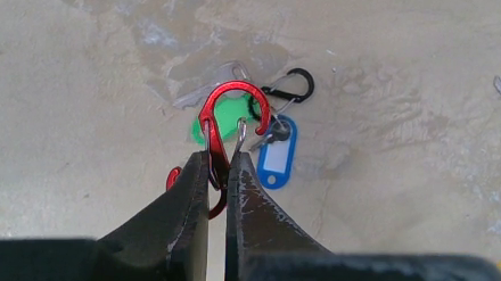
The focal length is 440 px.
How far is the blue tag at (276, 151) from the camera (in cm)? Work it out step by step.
Physical size ≈ 2.3 cm
Opposite edges: (260, 149), (294, 155)
Size in the image = √((294 − 260)² + (155 − 149)²) = 35 px
Distance from the camera = focal length × physical size / size in the image = 440 × 2.3 / 35 = 28.9 cm
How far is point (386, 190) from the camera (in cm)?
30.5
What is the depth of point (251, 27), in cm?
30.7
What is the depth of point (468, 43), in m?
0.339
